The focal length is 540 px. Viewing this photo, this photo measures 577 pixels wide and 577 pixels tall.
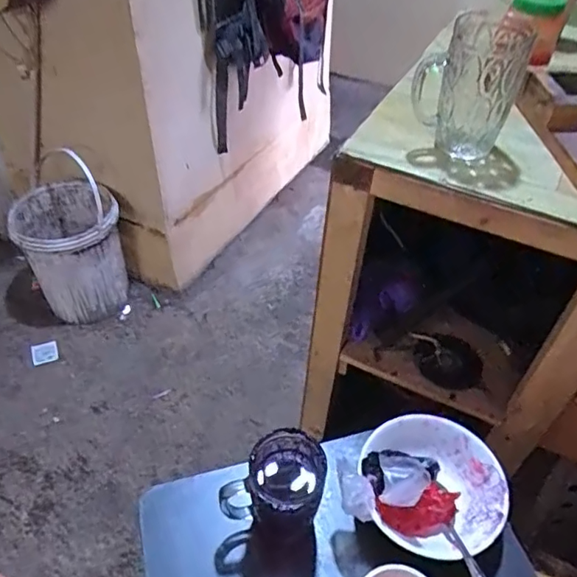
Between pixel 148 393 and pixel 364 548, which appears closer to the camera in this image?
pixel 364 548

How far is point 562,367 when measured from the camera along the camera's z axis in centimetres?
63.2

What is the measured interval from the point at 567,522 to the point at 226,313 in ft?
3.61

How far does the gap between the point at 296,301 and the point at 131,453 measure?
66.8 centimetres

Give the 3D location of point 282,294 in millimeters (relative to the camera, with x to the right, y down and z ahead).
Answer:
(-20, 19, 1754)

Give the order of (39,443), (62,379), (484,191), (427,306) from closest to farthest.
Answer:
(484,191), (427,306), (39,443), (62,379)

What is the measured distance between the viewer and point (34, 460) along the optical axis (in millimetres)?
1322

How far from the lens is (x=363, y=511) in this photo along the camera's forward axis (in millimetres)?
555

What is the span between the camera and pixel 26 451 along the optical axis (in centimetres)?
132.7

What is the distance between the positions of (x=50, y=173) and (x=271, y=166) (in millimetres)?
923

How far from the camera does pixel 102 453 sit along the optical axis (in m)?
1.35

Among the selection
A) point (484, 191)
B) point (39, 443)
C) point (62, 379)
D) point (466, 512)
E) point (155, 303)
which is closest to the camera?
point (484, 191)

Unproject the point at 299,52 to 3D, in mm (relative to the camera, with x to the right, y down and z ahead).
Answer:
(34, -732, 1661)

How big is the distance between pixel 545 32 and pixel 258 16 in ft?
3.68

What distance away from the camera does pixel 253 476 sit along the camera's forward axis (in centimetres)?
54.3

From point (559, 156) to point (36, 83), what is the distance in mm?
1279

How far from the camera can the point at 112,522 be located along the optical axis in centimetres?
123.7

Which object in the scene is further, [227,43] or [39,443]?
[227,43]

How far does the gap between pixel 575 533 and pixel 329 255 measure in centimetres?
58.4

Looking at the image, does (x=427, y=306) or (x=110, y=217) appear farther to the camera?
(x=110, y=217)

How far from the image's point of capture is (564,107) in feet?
1.99

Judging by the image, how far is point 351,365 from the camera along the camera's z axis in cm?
80.3

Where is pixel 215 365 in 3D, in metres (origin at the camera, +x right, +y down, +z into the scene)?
(-0.213, 0.225, 1.563)
